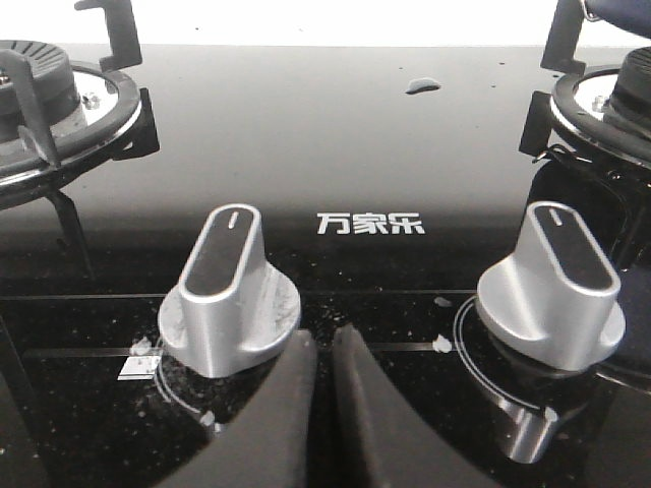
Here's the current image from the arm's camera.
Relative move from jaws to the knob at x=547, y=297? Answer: Right: 2.4 inches, up: 0.2 inches, forward: 0.9 inches.
